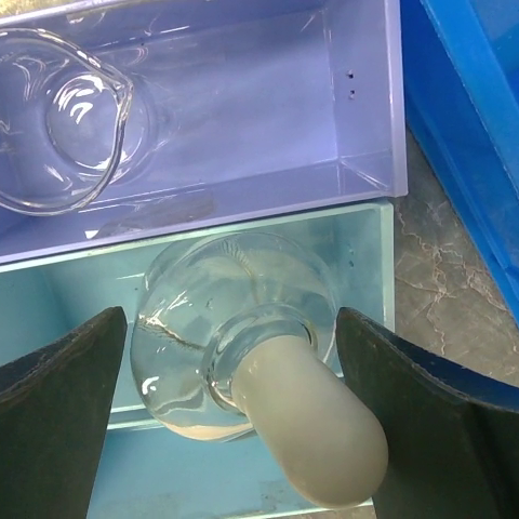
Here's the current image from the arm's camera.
Input: Is the blue divided bin @ [492, 67] less than 90 mm from where the fingers end? Return a boolean.
Output: false
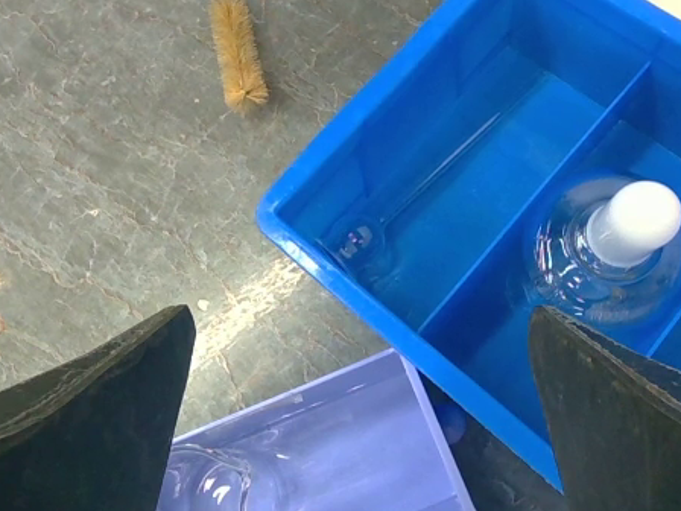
Input: Is the tan-bristled tube brush less than 200 mm from where the fingers end? Return a boolean.
Output: false
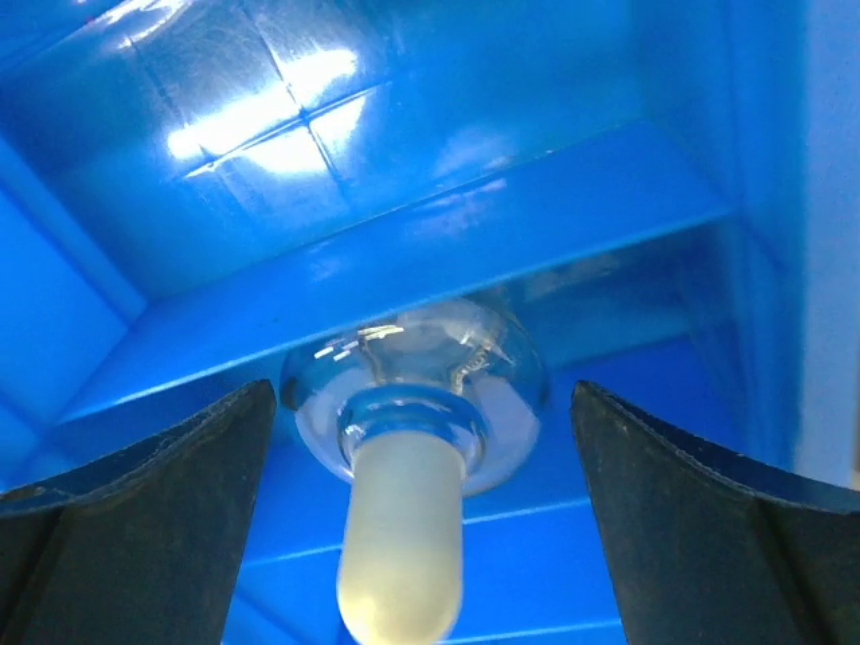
Input: Is the blue divided bin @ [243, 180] less than 40 mm from where the fingers end? Return a boolean.
Output: false
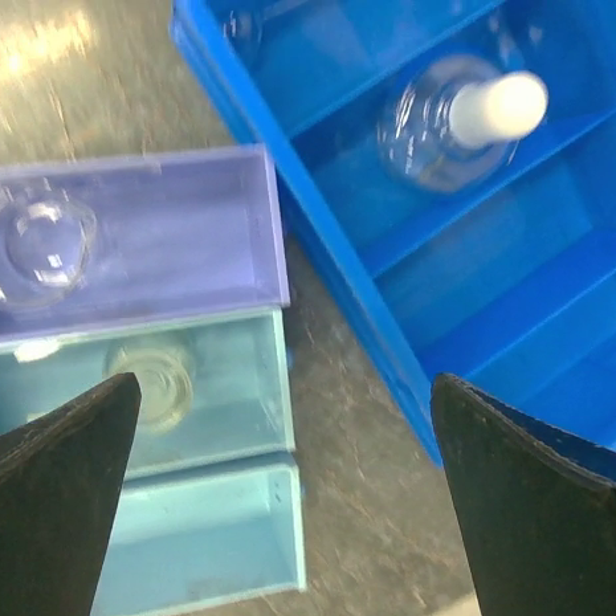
Input: Is the white stopper @ [497, 111] less than 300 mm from where the fingers end? Return a boolean.
Output: true
